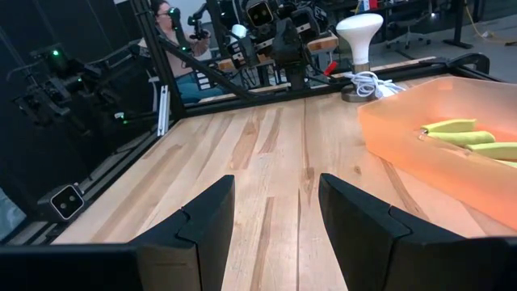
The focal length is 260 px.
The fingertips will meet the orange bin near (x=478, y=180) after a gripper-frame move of 8.0 inches to the right, 2.7 inches down and 5.0 inches forward.
